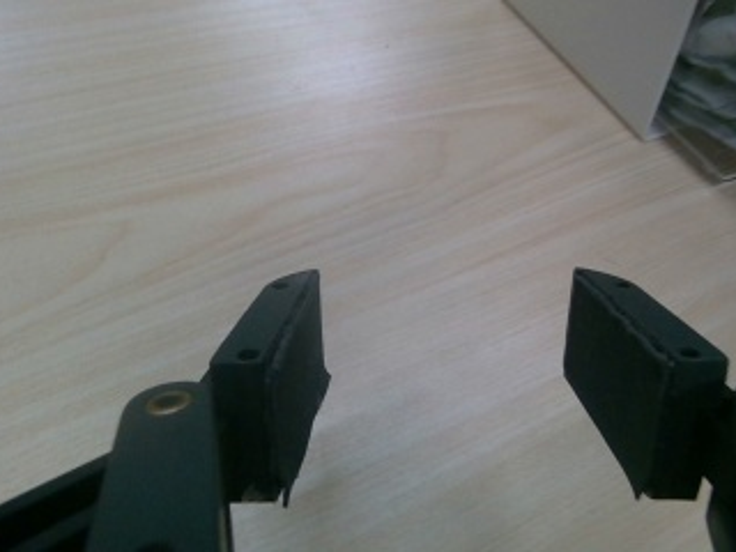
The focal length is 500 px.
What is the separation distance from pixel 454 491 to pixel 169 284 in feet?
0.354

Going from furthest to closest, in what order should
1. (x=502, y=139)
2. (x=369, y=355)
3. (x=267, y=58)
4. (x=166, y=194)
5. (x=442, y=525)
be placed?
(x=267, y=58) > (x=502, y=139) > (x=166, y=194) > (x=369, y=355) > (x=442, y=525)

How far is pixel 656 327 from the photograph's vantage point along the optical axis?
2.92 inches

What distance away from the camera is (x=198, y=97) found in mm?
213

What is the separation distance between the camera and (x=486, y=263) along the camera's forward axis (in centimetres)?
17.4

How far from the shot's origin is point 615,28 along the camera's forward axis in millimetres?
205

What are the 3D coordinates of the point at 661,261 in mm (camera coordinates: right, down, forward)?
(109, -6, 178)

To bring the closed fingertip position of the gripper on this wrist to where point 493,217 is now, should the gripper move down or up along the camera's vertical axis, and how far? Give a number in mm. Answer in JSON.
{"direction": "up", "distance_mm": 30}

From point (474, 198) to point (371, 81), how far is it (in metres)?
0.078

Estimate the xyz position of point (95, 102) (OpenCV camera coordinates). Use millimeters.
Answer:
(-110, -70, 208)

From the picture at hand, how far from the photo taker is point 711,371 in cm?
6.6

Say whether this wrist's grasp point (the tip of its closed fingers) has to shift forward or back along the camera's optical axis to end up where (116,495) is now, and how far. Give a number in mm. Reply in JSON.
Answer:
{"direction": "back", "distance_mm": 60}

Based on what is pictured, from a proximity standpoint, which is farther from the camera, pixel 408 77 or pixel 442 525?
pixel 408 77

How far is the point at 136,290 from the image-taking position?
163 mm

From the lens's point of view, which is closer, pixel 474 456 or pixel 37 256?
pixel 474 456

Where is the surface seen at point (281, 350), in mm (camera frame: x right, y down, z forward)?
(-13, 11, 77)

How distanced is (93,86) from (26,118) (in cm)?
2.8

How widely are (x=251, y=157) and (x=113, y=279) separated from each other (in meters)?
0.067

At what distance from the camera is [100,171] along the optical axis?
188 mm

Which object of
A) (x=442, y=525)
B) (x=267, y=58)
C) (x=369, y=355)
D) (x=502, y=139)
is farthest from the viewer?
(x=267, y=58)

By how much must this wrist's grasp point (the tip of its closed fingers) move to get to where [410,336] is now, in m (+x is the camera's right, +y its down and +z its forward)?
(-0.003, 0.012, 0.045)

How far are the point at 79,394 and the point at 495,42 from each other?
0.767 feet

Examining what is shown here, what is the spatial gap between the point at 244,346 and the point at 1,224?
0.146 metres

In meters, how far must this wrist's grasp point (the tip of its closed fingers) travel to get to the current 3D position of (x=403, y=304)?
0.051

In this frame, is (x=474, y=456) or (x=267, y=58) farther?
(x=267, y=58)

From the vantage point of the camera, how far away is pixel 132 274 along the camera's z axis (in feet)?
0.543

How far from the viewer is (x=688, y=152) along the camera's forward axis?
0.209 metres
